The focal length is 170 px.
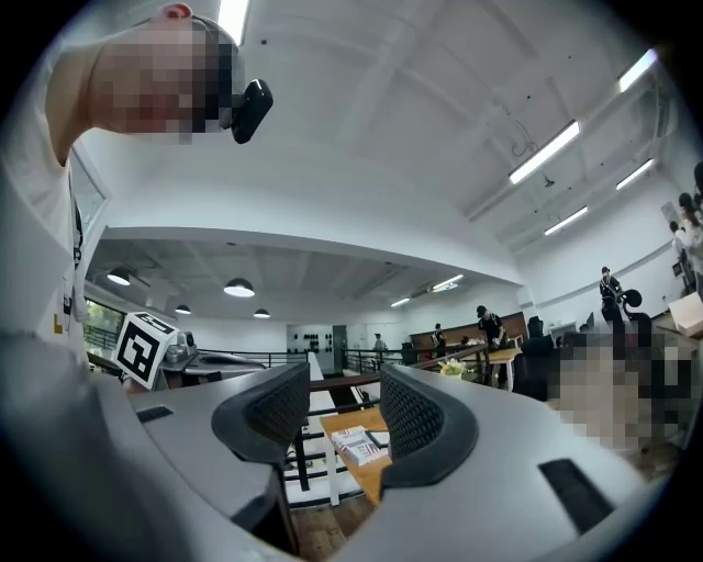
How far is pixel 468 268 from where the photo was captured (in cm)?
227.1

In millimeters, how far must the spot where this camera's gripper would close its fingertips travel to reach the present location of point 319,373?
5599

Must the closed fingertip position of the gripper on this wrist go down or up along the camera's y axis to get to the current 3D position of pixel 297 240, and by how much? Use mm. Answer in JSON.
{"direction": "up", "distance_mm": 410}

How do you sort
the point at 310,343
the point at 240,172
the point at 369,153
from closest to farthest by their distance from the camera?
the point at 240,172, the point at 369,153, the point at 310,343

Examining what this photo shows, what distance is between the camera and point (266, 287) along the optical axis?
590.0 cm

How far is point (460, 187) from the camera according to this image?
244.9 centimetres

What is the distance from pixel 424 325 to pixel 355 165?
259.71 inches

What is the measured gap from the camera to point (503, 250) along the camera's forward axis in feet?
11.584

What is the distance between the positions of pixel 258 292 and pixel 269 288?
0.507m

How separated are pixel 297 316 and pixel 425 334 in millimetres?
5316

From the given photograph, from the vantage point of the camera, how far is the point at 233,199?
4.121ft

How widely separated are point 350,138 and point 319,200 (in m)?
1.152

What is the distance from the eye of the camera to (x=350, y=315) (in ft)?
23.108

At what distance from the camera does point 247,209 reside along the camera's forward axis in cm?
127.4

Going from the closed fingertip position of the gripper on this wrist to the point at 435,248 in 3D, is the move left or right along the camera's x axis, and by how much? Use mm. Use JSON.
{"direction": "right", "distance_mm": 1157}

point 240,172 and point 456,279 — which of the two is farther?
point 456,279

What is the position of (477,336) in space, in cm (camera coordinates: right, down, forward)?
(436.4, 188.3, 473.3)

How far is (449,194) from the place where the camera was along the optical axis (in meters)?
2.632

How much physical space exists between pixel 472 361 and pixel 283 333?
5960mm

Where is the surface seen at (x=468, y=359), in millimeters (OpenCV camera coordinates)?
(1910, 1258, 2203)

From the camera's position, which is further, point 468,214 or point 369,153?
point 468,214

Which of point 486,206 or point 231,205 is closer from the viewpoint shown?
point 231,205

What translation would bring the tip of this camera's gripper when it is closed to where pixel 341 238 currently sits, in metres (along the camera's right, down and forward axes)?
(-0.076, -0.453, 1.408)

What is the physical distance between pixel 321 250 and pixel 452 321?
20.133 feet

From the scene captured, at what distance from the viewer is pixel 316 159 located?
1.866 m

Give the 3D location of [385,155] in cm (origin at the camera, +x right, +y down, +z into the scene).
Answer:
(51.3, -185.3, 206.4)

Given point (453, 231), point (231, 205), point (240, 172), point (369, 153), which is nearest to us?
point (231, 205)
